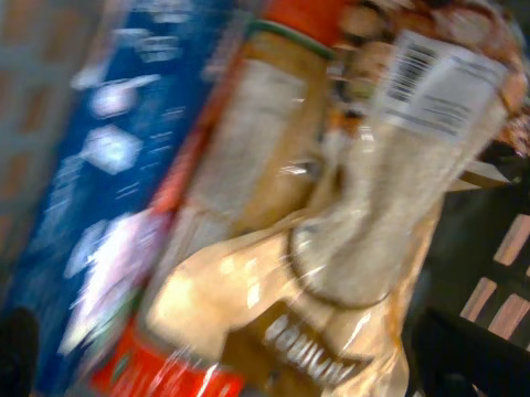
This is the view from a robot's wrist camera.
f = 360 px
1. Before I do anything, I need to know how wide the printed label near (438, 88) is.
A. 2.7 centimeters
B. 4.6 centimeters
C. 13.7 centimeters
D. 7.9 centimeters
B
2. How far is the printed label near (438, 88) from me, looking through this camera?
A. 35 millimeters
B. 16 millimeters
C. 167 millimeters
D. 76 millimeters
C
